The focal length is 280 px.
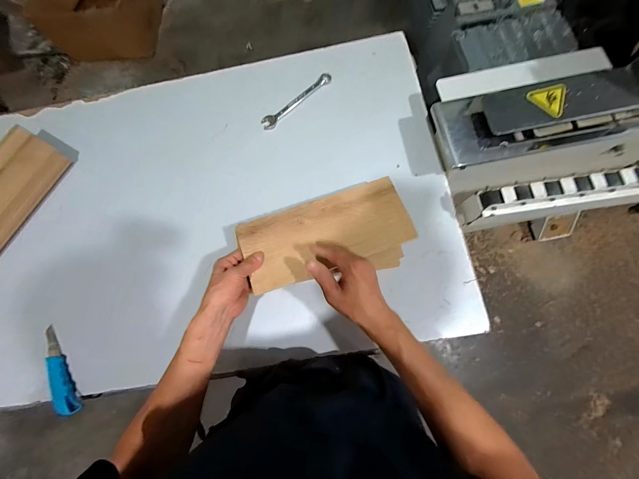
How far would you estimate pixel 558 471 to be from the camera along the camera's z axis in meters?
1.23

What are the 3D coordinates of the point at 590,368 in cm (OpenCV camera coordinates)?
(127.6, 60.8, 131.2)

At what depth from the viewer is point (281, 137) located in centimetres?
65.8

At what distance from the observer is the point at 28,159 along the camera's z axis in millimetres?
631

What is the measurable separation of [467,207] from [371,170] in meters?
0.21

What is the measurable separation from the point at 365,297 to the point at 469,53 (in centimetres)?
57.3

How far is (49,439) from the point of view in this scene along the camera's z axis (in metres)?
1.47

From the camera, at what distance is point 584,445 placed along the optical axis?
1243 mm

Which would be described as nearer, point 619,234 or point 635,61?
point 635,61

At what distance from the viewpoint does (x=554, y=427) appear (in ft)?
4.14

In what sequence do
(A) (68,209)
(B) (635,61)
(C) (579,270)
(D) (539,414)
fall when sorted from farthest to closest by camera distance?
(C) (579,270) > (D) (539,414) > (A) (68,209) > (B) (635,61)

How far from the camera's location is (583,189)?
0.47m

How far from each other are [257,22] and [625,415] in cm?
296.1

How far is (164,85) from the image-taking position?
690 millimetres

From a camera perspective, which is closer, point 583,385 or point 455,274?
point 455,274

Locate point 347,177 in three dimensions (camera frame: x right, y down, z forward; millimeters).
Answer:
(64, -141, 638)

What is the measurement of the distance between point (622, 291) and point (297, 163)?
1758mm

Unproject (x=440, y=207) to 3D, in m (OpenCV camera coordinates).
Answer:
(0.248, -0.065, 0.571)

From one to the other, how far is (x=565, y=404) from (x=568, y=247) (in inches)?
29.25

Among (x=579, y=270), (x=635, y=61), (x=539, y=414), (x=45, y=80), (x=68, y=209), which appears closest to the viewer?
(x=635, y=61)

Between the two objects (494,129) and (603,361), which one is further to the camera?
(603,361)

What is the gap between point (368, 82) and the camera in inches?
25.59

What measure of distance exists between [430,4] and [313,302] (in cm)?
80.0
